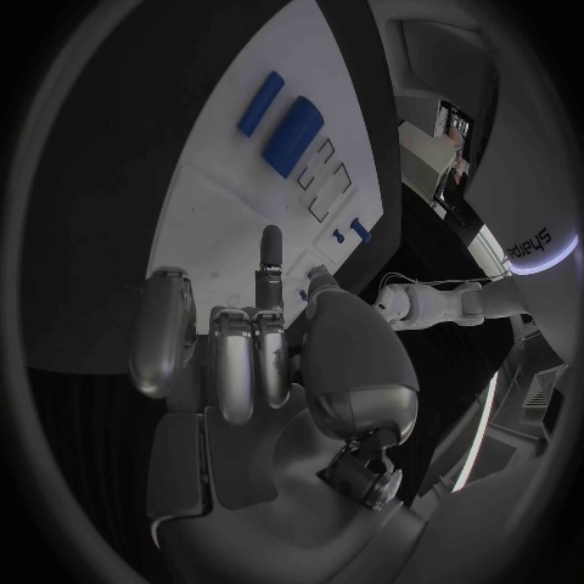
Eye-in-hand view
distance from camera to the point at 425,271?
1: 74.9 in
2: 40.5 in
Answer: 2
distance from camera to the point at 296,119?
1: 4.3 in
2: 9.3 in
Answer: 1
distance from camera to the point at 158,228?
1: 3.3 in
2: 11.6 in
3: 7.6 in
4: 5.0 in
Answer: 4
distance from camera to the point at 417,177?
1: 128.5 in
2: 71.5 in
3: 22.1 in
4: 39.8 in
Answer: 4
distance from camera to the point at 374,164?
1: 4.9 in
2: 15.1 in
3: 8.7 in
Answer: 3
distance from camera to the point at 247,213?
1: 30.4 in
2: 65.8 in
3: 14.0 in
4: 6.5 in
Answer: 4
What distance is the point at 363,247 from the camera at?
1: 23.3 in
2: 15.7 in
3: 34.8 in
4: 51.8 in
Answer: 2
